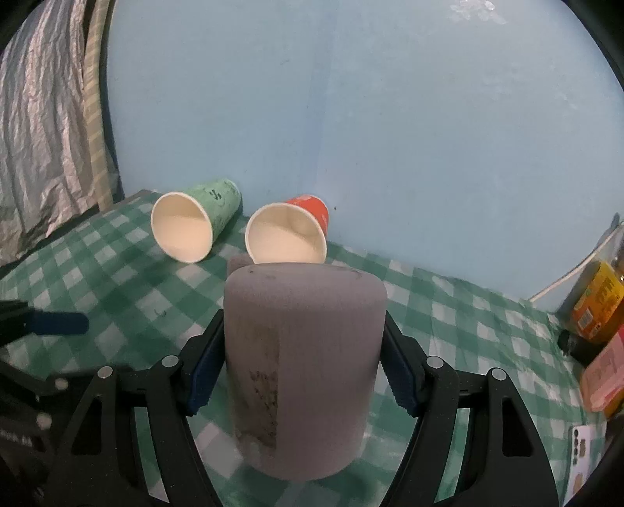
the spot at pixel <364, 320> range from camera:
0.080 meters
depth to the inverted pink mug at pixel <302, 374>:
0.067 meters
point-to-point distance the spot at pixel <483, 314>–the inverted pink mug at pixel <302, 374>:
0.305 meters
